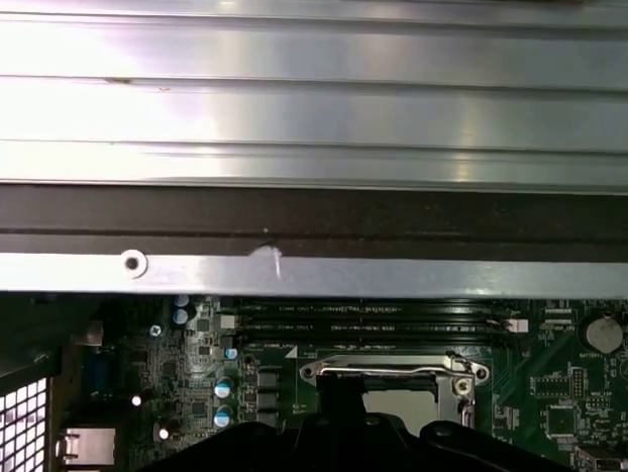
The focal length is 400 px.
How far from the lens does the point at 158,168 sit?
0.804 feet

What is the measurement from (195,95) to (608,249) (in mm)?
229

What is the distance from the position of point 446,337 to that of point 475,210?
0.538 ft

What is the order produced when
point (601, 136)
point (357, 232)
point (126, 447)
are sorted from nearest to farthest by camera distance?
1. point (357, 232)
2. point (126, 447)
3. point (601, 136)

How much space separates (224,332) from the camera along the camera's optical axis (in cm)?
21.2

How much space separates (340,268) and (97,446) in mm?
178

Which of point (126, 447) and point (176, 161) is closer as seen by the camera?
point (126, 447)

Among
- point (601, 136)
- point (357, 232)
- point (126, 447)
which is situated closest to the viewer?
point (357, 232)

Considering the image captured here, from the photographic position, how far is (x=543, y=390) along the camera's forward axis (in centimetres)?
21.6

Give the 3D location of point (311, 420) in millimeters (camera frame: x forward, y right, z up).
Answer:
(110, -1, -51)

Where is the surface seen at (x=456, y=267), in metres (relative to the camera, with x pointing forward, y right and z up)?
(0.070, 0.025, -0.005)

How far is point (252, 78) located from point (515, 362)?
8.74 inches

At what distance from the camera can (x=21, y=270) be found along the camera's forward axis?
6.8 centimetres

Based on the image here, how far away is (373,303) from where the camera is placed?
215 mm

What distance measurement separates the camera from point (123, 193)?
0.068 m

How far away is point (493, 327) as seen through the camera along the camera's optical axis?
21.3 centimetres

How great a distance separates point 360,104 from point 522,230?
192 mm

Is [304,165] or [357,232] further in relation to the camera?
[304,165]

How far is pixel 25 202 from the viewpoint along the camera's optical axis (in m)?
0.068

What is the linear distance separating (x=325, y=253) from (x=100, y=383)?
190mm

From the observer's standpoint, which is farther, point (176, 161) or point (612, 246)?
point (176, 161)

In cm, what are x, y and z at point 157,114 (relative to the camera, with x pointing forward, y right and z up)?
(24.2, -9.5, 7.4)

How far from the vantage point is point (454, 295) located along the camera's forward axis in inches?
2.75
